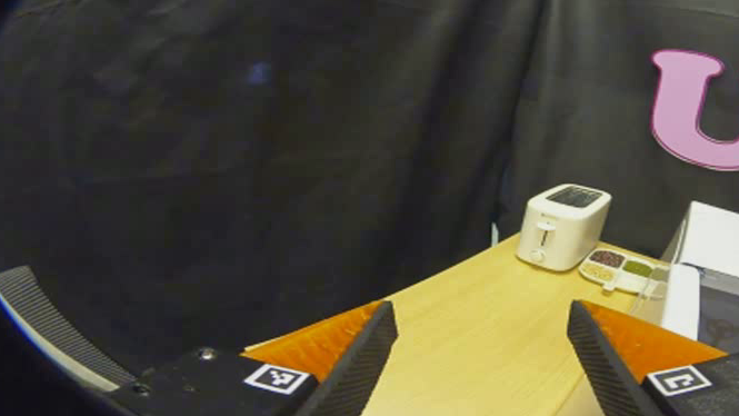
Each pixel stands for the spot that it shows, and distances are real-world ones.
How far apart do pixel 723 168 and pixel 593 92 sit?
36.5 centimetres

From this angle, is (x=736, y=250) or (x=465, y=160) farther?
(x=465, y=160)

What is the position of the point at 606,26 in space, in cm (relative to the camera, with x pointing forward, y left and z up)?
(57.2, -50.9, 47.6)

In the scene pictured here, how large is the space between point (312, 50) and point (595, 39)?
0.626 metres

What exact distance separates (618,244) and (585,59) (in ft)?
1.706

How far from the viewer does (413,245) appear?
0.846 meters

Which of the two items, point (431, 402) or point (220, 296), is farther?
point (220, 296)

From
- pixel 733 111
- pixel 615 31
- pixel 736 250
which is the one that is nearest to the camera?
pixel 736 250

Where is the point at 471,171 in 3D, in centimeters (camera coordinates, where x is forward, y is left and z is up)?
(83.4, -24.8, 10.0)

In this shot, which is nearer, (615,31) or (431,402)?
(431,402)

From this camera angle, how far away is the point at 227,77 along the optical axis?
1.651 feet

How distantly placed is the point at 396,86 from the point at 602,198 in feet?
1.695

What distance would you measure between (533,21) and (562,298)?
72.7cm

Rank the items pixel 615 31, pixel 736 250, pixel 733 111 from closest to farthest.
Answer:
pixel 736 250 < pixel 733 111 < pixel 615 31

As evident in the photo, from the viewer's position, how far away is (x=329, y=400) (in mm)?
81

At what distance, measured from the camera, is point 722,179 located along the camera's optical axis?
17.80 inches

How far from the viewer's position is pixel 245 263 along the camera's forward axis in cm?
64.3

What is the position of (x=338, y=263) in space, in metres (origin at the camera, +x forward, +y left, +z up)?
(0.746, 0.070, -0.131)

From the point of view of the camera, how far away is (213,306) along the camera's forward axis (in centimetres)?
63.8

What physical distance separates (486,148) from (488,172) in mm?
84

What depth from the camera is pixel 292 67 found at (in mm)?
545

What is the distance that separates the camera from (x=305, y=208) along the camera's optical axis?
2.181 feet

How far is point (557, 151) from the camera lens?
0.759 meters
